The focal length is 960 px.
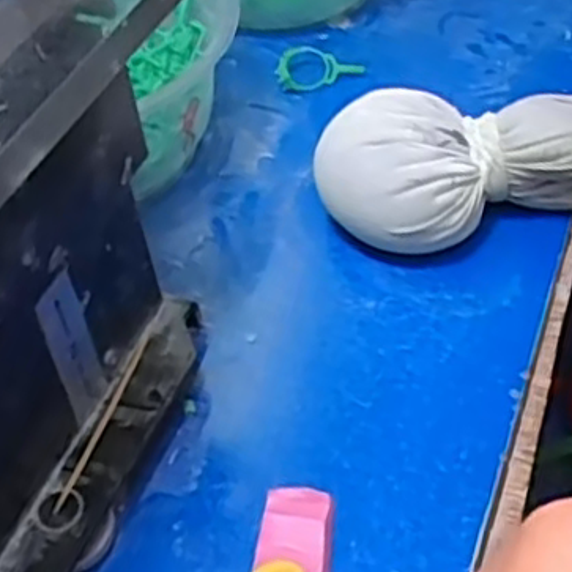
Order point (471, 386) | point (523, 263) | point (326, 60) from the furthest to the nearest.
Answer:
point (326, 60), point (523, 263), point (471, 386)

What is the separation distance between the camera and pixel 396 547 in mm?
262

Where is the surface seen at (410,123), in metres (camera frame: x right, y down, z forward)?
(0.042, -0.055, 0.319)

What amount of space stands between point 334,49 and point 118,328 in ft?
0.64

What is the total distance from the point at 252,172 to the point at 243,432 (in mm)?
116

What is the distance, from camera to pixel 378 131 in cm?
31.9

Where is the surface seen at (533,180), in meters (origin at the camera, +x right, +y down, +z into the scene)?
(0.082, -0.035, 0.316)

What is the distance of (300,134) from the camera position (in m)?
0.38

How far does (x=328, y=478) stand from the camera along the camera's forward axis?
276 millimetres

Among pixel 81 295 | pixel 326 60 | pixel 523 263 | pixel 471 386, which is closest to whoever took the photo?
pixel 81 295

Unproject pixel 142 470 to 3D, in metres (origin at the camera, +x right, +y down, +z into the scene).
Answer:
(-0.042, 0.053, 0.282)

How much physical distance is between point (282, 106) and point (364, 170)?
0.308 ft

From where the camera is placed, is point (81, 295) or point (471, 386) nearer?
point (81, 295)

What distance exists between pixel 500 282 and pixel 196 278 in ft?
0.34

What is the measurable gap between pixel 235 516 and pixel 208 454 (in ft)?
0.07

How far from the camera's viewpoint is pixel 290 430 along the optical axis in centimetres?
28.8

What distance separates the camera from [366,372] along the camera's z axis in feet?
0.98

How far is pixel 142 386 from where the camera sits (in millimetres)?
285

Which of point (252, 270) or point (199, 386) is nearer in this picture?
point (199, 386)

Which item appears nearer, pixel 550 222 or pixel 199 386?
pixel 199 386

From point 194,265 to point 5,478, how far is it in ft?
0.37

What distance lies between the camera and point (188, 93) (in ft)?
1.09

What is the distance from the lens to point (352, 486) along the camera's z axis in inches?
10.79
